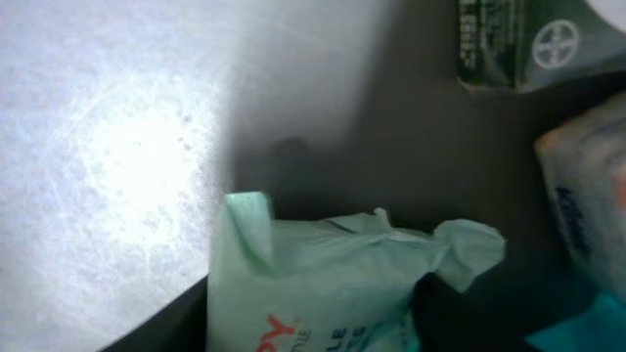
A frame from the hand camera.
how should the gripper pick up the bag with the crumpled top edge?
grip it gently around the middle so the soft wrapper doesn't tear or slip.

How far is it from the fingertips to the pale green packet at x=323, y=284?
about 0.024 metres

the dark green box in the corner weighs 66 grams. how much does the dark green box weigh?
the dark green box weighs 66 grams.

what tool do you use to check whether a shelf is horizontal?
a spirit level

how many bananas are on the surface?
none, there aren't any

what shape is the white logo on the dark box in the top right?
it's a circle with a cross inside it.

